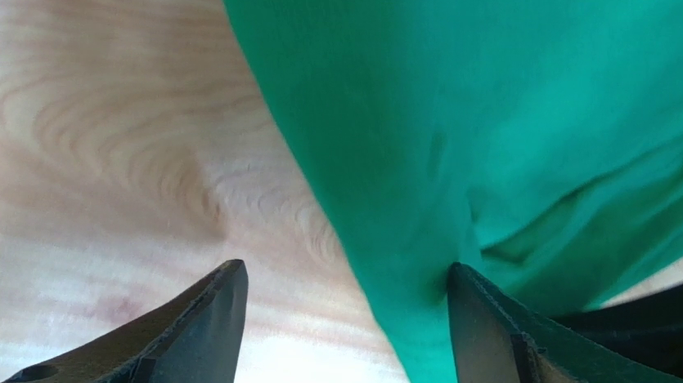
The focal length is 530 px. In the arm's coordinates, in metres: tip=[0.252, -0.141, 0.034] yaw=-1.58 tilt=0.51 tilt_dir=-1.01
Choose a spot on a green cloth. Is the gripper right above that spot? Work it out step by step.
Green cloth: at (561, 81)
Where the gripper would land: (309, 222)
Offset right in the image ≈ 0.087 m
Offset up in the image ≈ 0.037 m
Image right, in the arm's axes = (cos(yaw), sin(yaw)) = (cos(-1.58), sin(-1.58)) = (-0.009, -1.000)
Image up, in the arm's axes = (-sin(yaw), cos(yaw)) = (1.000, -0.009)
Move = offset right × image right + offset up × image up = 0.087 × (-0.009, -1.000) + 0.037 × (1.000, -0.009) = (0.036, -0.087) m
New position = tip + move = (0.252, -0.141) + (0.036, -0.087) = (0.288, -0.228) m
Length of the move = √(0.036² + (-0.087)²) = 0.094 m
Lined up (within 0.02 m)? 0.094 ≥ 0.02, so no
